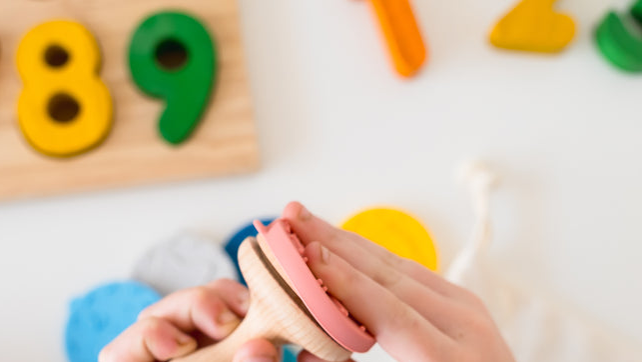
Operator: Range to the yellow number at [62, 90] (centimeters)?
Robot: 55.7 cm
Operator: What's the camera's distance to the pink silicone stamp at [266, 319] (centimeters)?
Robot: 39.0 cm
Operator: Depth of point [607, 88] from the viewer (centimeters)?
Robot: 58.1 cm
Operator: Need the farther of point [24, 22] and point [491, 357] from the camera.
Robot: point [24, 22]
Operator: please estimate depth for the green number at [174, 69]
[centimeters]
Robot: 57.6 cm
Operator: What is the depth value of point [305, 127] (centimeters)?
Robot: 57.4 cm
